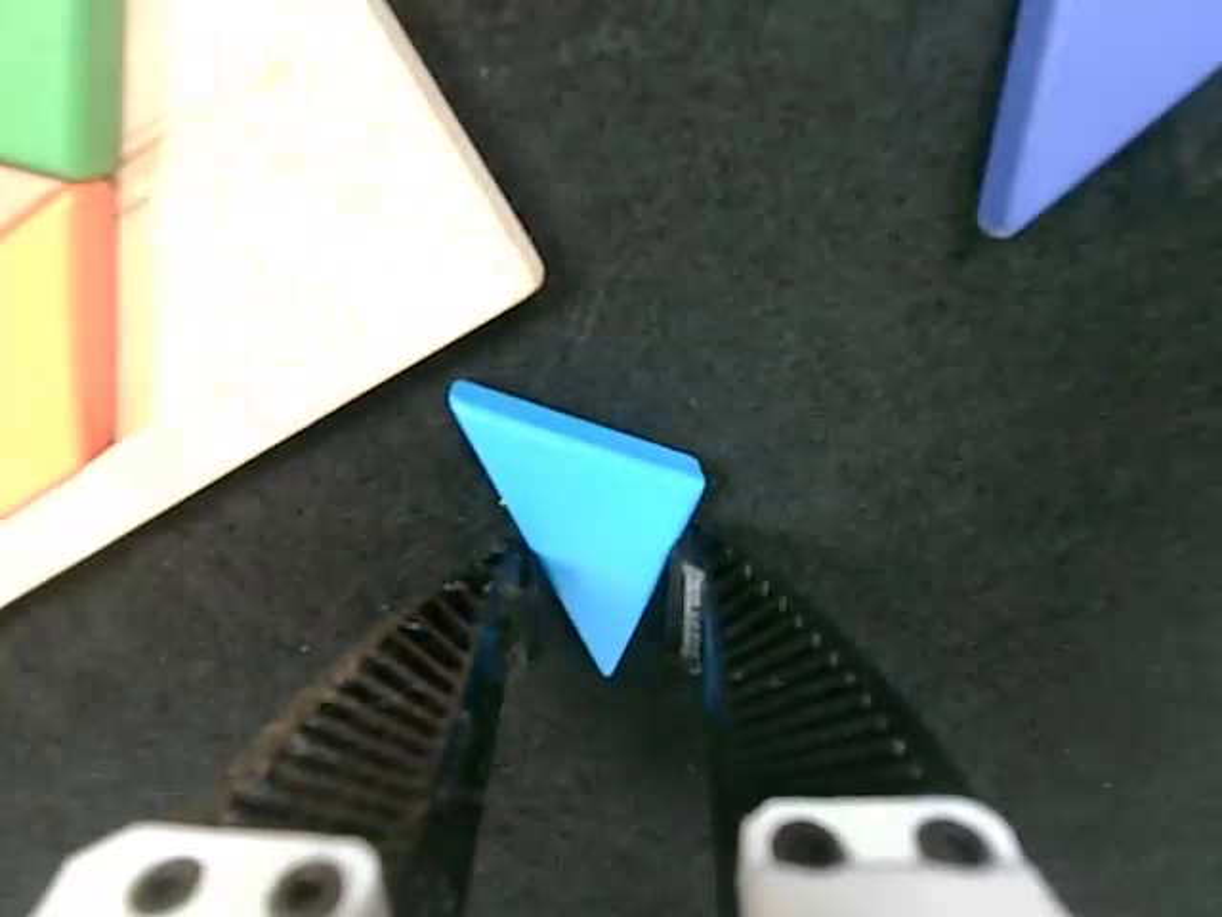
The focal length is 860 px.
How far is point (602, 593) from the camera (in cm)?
12.5
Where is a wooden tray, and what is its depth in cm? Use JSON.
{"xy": [327, 249], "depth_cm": 10.5}
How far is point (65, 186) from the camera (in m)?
0.095
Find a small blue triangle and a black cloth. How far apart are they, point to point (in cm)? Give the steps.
Small blue triangle: at (581, 499), depth ≈ 11.7 cm
Black cloth: at (860, 342), depth ≈ 11.5 cm
Gap across the image ≈ 4.2 cm
Depth gap = 11.7 - 11.5 = 0.2 cm
Total distance = √(gap across the image² + depth gap²) = √(4.2² + 0.2²) = 4.2 cm
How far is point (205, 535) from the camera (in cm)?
12.4
